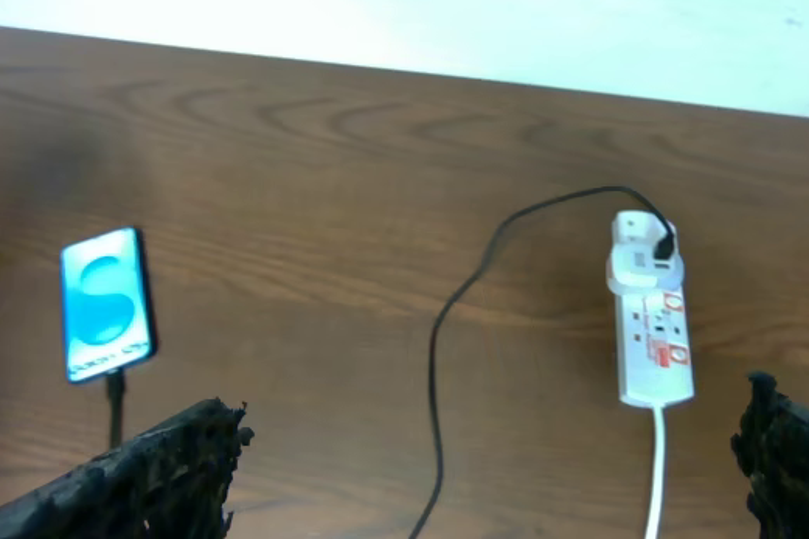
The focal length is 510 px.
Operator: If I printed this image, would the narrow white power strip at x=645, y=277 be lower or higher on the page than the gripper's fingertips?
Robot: higher
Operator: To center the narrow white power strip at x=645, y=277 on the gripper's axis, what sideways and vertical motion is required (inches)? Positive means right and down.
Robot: 6.2, 5.7
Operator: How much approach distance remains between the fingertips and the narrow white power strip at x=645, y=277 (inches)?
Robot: 14.0
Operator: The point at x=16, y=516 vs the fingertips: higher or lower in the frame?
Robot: lower
